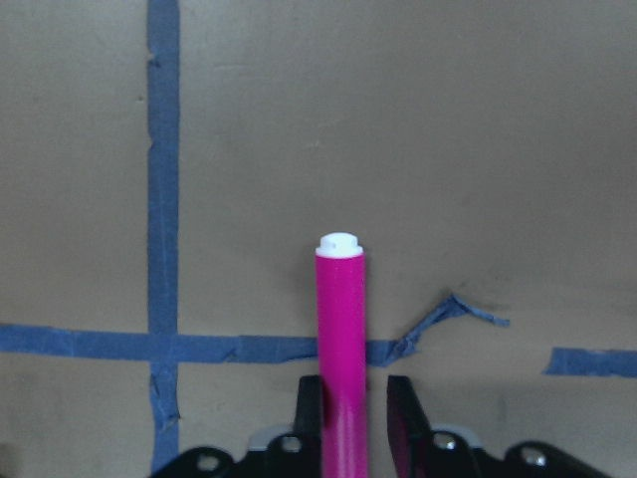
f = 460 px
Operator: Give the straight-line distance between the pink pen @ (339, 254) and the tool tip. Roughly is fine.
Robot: around 6 centimeters
